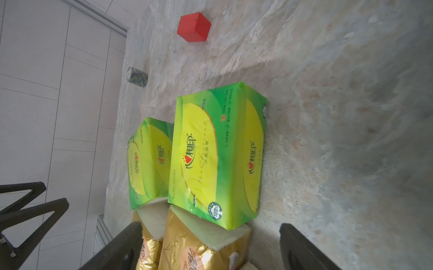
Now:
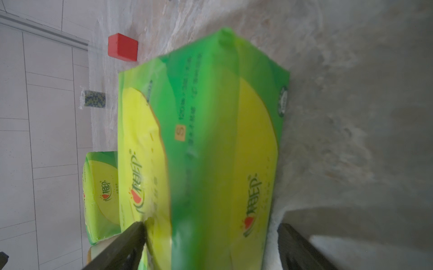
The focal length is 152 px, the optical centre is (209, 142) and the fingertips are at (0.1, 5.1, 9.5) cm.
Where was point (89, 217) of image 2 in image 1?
[147, 175]
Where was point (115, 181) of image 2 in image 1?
[168, 148]
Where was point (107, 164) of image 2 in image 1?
[162, 132]
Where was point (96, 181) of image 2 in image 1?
[154, 143]
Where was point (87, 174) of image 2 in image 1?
[145, 136]
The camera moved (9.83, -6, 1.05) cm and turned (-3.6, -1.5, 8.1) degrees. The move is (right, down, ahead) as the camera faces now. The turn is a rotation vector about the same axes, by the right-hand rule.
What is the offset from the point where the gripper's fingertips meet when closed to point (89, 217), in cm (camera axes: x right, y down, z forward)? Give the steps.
Match in image 1: (147, 175)
Lens distortion: small
Without the rotation = (147, 175) rotated by (3.6, 1.5, -8.1) degrees = (157, 173)
Parallax in x = 157 - 89 = 68 px
Pixels from centre = 157 - 209 = -52 px
Depth = (focal length * move right - pixels from centre * move ahead) / parallax = (152 * 9.83 - (-52) * 1.05) / 68 = (1494.16 - (-54.6)) / 68 = 1548.76 / 68 = 22.8 cm
Right of the camera ~ -18.1 cm
Down from the camera ~ 10.4 cm
From the fingertips = (right, down, depth) - fingertips = (-18.1, 10.4, 22.8) - (0.1, 5.1, 9.5) = (-18.2, 5.3, 13.3) cm
Would the fingertips close on that exact spot? no
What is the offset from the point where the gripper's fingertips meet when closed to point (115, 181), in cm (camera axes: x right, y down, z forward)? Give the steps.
Match in image 1: (168, 148)
Lens distortion: small
Without the rotation = (168, 148) rotated by (3.6, 1.5, -8.1) degrees = (173, 144)
Parallax in x = 173 - 115 = 58 px
Pixels from centre = 173 - 209 = -36 px
Depth = (focal length * move right - pixels from centre * move ahead) / parallax = (152 * 9.83 - (-36) * 1.05) / 58 = (1494.16 - (-37.8)) / 58 = 1531.96 / 58 = 26.4 cm
Right of the camera ~ -16.4 cm
Down from the camera ~ 6.2 cm
From the fingertips = (right, down, depth) - fingertips = (-16.4, 6.2, 26.4) - (0.1, 5.1, 9.5) = (-16.5, 1.1, 16.9) cm
Would the fingertips close on that exact spot? no
